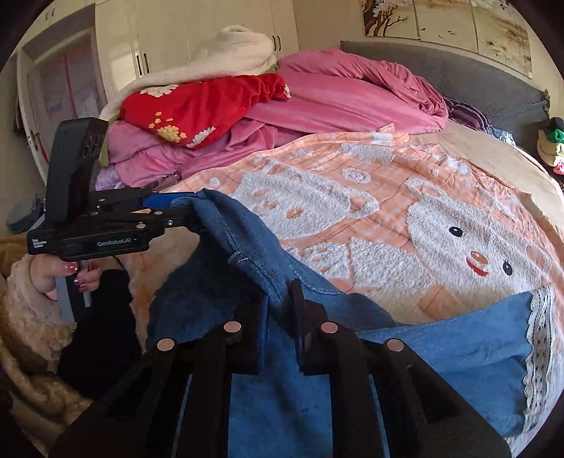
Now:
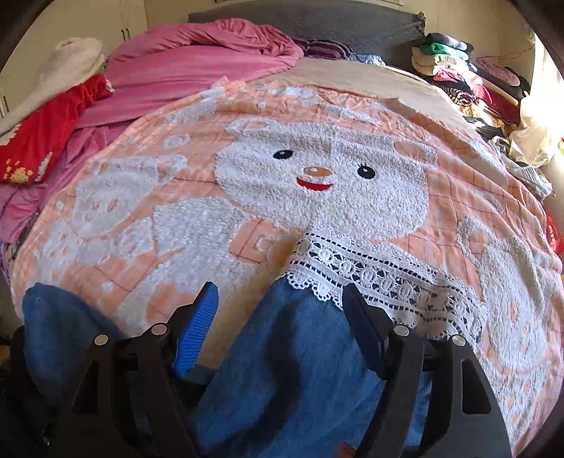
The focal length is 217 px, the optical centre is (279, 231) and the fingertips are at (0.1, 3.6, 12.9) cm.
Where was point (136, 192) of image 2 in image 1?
[325, 213]
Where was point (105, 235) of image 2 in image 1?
[284, 240]
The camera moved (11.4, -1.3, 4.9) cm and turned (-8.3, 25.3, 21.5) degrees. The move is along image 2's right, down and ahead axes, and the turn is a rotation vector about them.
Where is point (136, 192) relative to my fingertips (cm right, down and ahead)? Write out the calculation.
Match in image 1: (325, 213)
Lens distortion: too large to triangulate
Depth by eye ≈ 25.8 cm
Right of the camera ≈ -20.5 cm
Down from the camera ≈ -5.7 cm
From the fingertips = (right, down, depth) - fingertips = (-20.5, -5.7, 25.8) - (0.1, 3.6, 12.9) = (-20.6, -9.3, 12.9) cm
Is that point where the fingertips would close? no
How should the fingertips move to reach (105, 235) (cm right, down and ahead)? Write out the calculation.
Match in image 1: (284, 240)
Lens distortion: too large to triangulate
Depth by eye ≈ 21.8 cm
Right of the camera ≈ -23.2 cm
Down from the camera ≈ 0.6 cm
From the fingertips = (right, down, depth) - fingertips = (-23.2, 0.6, 21.8) - (0.1, 3.6, 12.9) = (-23.3, -3.0, 8.9) cm
Is that point where the fingertips would close? no
